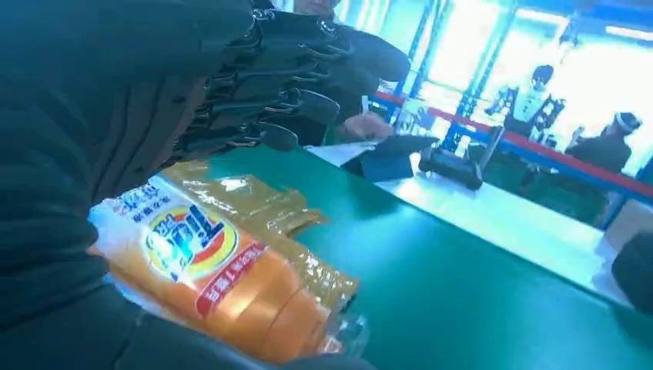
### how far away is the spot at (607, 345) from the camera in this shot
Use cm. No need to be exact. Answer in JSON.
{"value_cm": 35}

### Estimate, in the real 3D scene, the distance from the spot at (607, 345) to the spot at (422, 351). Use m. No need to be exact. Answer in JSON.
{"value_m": 0.24}

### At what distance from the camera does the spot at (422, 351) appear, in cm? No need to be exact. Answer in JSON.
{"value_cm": 27}

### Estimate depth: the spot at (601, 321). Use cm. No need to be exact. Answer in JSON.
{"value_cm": 39}

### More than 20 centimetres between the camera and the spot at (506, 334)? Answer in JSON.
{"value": true}

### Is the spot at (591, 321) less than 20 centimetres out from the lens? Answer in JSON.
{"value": false}

